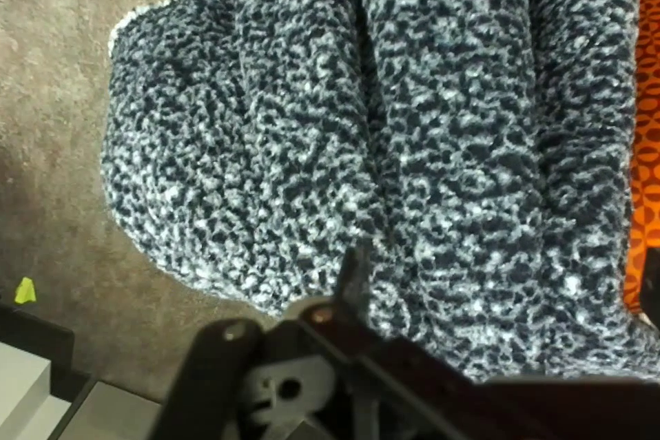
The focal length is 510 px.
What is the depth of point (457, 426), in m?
0.07
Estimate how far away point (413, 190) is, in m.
0.28
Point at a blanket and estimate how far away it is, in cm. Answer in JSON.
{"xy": [416, 142], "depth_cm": 28.5}
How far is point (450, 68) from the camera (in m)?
0.28
